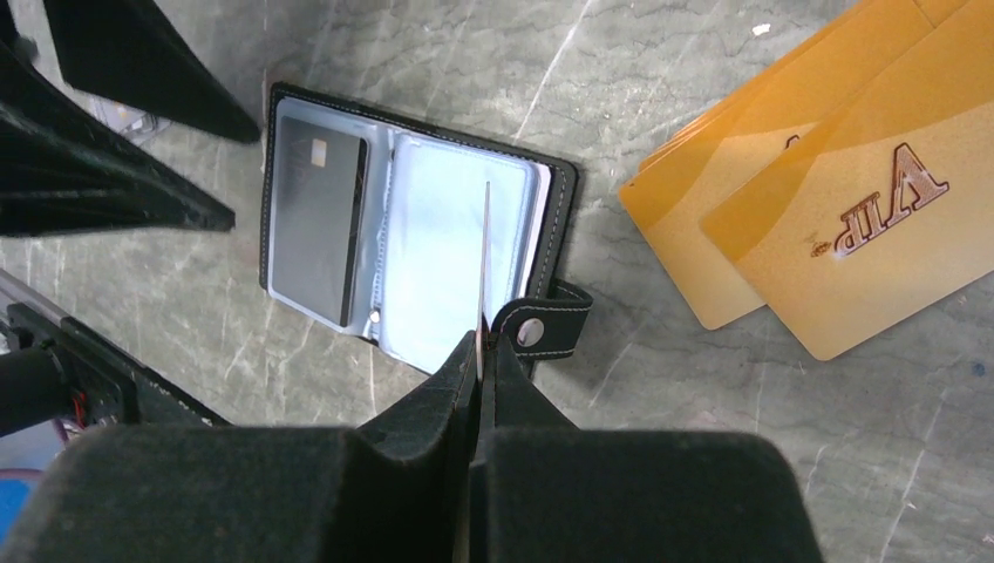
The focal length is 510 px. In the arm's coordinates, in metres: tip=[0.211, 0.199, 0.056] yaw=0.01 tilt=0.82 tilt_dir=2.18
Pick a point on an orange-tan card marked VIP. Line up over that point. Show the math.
Orange-tan card marked VIP: at (853, 231)
Where the gripper would land: (552, 308)
Offset right in the image: about 0.088 m
Offset up in the image: about 0.033 m
Image right, in the arm's axes = (cos(yaw), sin(yaw)) = (cos(0.01), sin(0.01)) = (1.000, 0.010)
Image up, in the arm's axes = (-sin(yaw), cos(yaw)) = (-0.010, 1.000)
Move = offset right * image right + offset up * image up = 0.088 * (1.000, 0.010) + 0.033 * (-0.010, 1.000) = (0.088, 0.034) m
New position = tip + move = (0.211, 0.199) + (0.088, 0.034) = (0.299, 0.233) m
Distance to move = sqrt(0.088^2 + 0.034^2) = 0.094 m
Already lined up (within 0.02 m)? 0.094 >= 0.02, so no
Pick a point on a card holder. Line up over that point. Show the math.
Card holder: at (378, 178)
Where the gripper would land: (552, 308)
Offset right in the image: about -0.077 m
Offset up in the image: about 0.045 m
Image right, in the arm's axes = (cos(yaw), sin(yaw)) = (cos(0.01), sin(0.01)) = (1.000, 0.010)
Image up, in the arm's axes = (-sin(yaw), cos(yaw)) = (-0.010, 1.000)
Move = offset right * image right + offset up * image up = -0.077 * (1.000, 0.010) + 0.045 * (-0.010, 1.000) = (-0.077, 0.044) m
New position = tip + move = (0.211, 0.199) + (-0.077, 0.044) = (0.134, 0.243) m
Distance to move = sqrt((-0.077)^2 + 0.044^2) = 0.089 m
Already lined up (within 0.02 m)? 0.089 >= 0.02, so no
